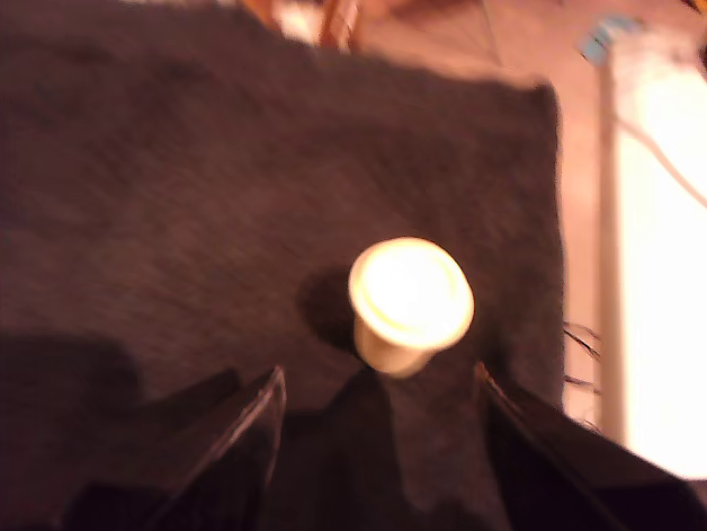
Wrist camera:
distant one of the capsule near [410, 302], the spot at [260, 412]: The capsule near [410, 302].
lens-to-spot at [57, 405] distance: 16 centimetres.
depth to the spot at [3, 410]: 16 centimetres.
deeper object, the spot at [444, 129] vs the spot at [524, 34]: The spot at [524, 34].
foreground pick, the spot at [42, 248] vs the spot at [455, 174]: The spot at [42, 248].
Distance (the spot at [455, 174], the capsule near [410, 302]): 10 centimetres.
